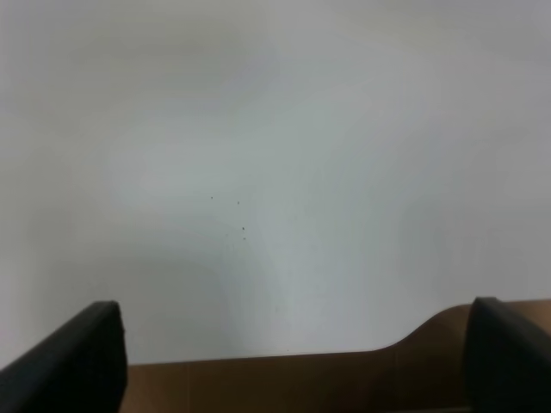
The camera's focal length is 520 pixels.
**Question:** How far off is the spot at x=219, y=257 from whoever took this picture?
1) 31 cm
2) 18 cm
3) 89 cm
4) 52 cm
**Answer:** 1)

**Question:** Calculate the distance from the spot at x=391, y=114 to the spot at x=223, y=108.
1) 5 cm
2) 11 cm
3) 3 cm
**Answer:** 2)

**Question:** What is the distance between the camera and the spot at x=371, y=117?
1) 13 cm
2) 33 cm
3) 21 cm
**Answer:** 2)

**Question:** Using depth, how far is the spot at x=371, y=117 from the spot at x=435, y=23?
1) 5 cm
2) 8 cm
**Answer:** 2)

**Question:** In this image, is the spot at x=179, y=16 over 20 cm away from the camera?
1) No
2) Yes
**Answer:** 2)

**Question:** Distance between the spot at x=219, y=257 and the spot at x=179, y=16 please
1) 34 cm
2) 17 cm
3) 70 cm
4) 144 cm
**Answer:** 2)

